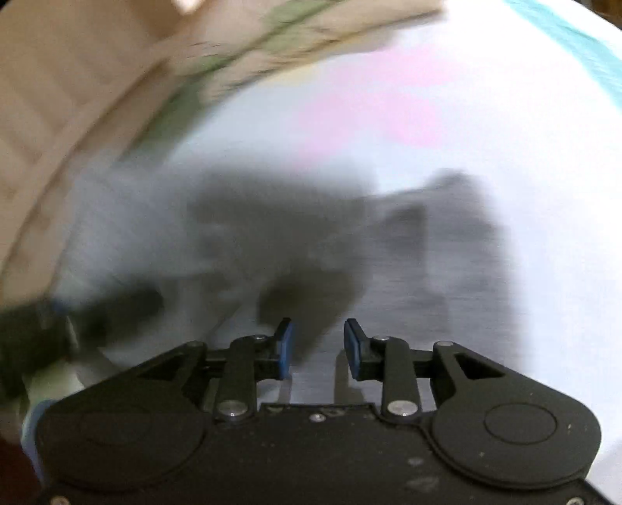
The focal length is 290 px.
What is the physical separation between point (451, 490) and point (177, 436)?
0.052 meters

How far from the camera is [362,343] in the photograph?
101 millimetres

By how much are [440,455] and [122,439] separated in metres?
0.062

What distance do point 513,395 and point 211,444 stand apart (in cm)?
6.9

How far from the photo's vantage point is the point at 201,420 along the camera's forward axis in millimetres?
52

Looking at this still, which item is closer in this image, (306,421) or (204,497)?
(204,497)

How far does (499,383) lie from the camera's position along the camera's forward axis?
60 mm

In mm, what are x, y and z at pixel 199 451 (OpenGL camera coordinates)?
(-22, -36, -43)

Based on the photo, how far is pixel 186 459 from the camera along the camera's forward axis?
0.040 meters

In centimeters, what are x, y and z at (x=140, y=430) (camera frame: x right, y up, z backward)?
(-3.7, -3.5, -4.4)

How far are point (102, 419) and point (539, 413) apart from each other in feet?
0.323

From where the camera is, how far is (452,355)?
0.264 ft

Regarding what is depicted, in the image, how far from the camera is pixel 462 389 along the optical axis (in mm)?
61

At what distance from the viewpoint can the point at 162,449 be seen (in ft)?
0.134

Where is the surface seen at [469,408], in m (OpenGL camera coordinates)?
(0.034, -0.033, -0.053)

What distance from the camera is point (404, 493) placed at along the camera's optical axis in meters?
0.035

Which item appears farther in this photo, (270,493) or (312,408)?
(312,408)

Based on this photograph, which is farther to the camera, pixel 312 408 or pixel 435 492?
pixel 312 408

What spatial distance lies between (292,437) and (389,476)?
0.81 inches

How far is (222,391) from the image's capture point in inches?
2.48

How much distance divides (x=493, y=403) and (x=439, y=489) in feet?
0.093
